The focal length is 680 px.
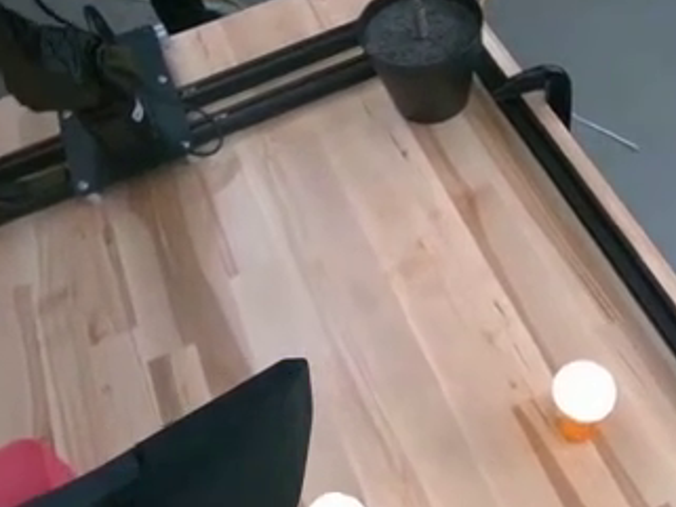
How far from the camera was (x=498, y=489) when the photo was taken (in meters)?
0.51

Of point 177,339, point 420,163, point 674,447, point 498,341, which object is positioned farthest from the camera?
point 420,163

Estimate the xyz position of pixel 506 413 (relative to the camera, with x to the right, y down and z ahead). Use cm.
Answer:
(13.6, 12.9, 53.4)

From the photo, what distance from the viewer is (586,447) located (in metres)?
0.51

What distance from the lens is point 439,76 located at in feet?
2.10

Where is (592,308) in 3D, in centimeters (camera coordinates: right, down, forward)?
(21.9, 4.7, 56.2)

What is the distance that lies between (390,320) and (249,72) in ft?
1.12

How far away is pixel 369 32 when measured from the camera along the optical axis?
0.67 m

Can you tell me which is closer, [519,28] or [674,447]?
[674,447]

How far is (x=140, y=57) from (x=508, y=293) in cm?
49.6

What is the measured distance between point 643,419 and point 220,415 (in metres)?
0.50

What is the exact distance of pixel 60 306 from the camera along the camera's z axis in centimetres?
68.9

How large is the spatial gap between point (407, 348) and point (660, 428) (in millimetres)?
215

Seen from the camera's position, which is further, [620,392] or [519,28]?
[519,28]

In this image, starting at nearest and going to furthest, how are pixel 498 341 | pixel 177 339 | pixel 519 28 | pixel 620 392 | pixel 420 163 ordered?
pixel 620 392
pixel 498 341
pixel 177 339
pixel 420 163
pixel 519 28

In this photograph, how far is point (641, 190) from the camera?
1.59 m

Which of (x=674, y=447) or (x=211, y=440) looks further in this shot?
(x=674, y=447)

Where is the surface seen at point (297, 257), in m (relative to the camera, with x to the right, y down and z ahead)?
(-0.034, 0.004, 0.658)

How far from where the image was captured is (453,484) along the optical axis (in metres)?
0.52

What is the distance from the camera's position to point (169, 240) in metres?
0.70

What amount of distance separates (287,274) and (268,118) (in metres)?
0.20

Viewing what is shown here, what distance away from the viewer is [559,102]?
68.5 cm

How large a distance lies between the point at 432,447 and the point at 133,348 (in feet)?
0.94
